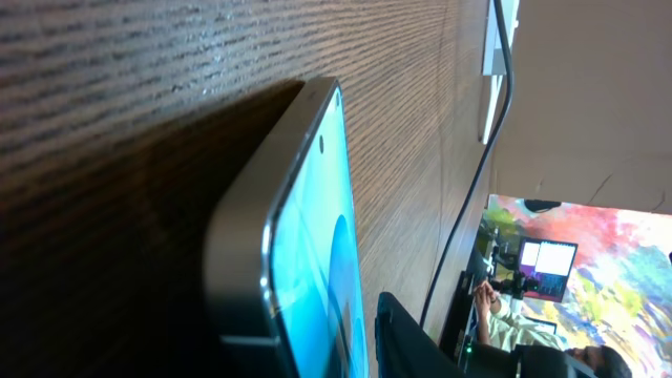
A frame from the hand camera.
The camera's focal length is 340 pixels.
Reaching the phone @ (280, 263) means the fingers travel 0.3 in left, 1.7 in up and 1.3 in back.
